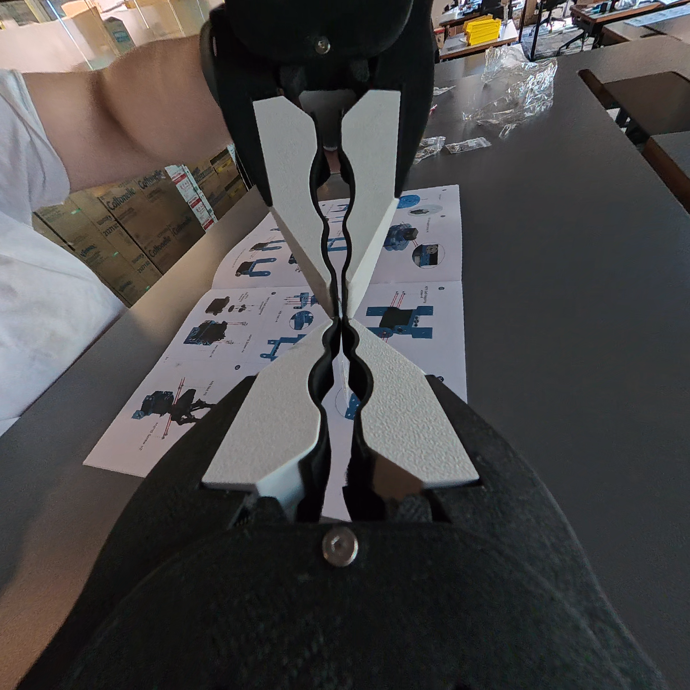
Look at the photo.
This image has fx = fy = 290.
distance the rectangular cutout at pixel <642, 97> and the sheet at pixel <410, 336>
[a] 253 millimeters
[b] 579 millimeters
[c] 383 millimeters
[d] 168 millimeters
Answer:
[b] 579 millimeters
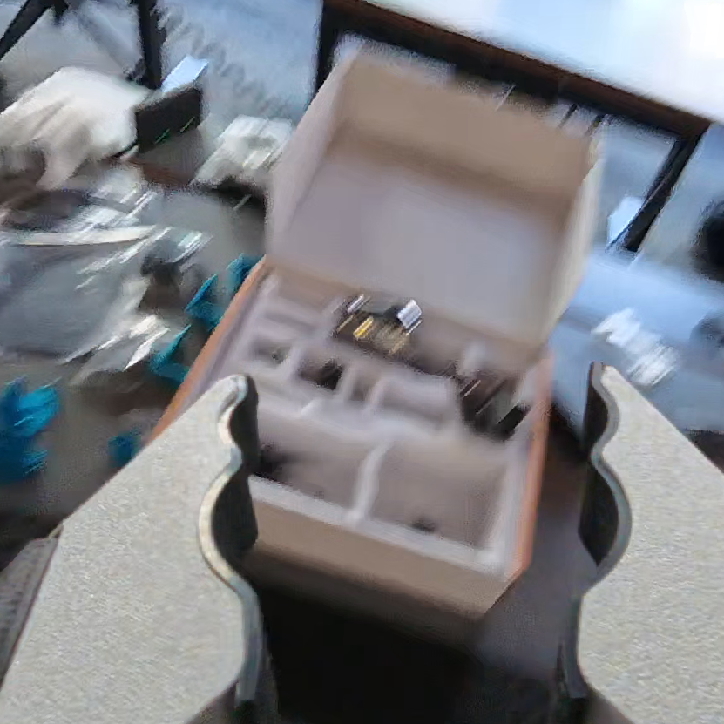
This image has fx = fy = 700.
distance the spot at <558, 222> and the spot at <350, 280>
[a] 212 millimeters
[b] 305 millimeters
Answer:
[b] 305 millimeters
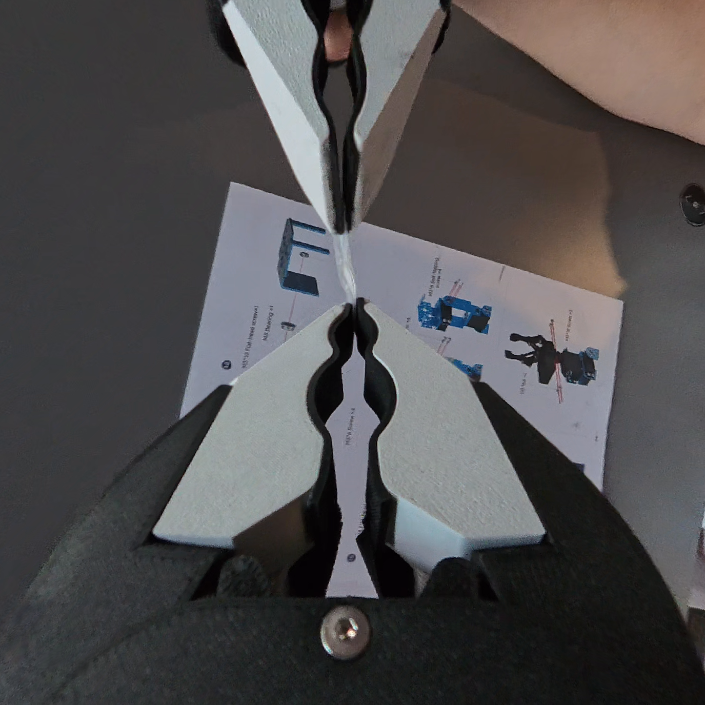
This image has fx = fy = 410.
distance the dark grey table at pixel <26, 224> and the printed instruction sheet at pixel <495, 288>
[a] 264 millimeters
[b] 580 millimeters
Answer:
[a] 264 millimeters
